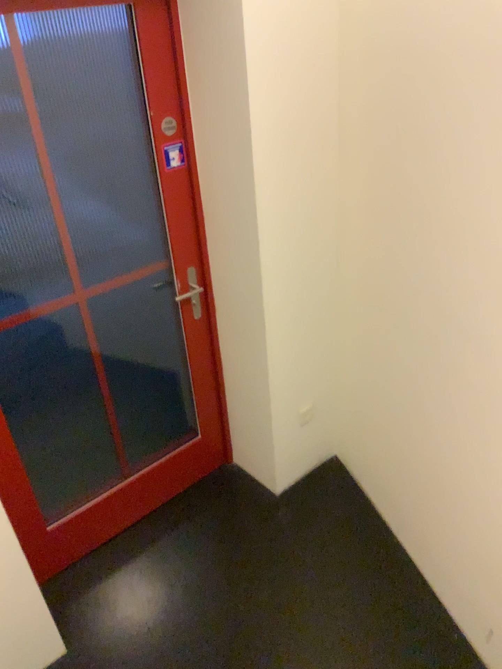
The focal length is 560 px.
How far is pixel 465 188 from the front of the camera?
1.39m

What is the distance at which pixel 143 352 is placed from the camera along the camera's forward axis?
140 inches

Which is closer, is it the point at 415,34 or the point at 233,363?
the point at 415,34

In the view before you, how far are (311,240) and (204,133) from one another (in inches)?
21.2

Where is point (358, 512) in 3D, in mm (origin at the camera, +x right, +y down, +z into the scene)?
(470, 803, 2438)

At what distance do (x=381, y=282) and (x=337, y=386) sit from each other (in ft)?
2.44

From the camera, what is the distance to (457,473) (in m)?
1.73

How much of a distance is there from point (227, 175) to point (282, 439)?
114 centimetres

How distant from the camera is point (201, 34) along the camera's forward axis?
172cm

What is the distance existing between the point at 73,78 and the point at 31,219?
1.04 meters

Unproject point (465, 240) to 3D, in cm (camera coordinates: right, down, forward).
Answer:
(55, -22, 144)

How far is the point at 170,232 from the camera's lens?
2092 millimetres

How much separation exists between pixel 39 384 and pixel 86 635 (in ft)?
6.14

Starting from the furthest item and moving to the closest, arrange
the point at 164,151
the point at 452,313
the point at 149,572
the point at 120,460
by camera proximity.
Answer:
the point at 120,460 → the point at 149,572 → the point at 164,151 → the point at 452,313

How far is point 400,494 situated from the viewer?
2.16 metres

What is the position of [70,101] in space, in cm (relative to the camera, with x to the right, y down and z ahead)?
(-86, -109, 271)

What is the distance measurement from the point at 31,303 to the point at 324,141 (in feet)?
7.77

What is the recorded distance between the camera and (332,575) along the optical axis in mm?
2186

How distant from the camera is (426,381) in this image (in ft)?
5.86

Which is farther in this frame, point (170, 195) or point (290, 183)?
point (170, 195)

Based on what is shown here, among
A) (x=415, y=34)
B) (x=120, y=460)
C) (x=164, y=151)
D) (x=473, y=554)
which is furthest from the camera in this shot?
(x=120, y=460)

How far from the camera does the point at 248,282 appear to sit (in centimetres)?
204

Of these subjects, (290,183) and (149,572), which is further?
(149,572)
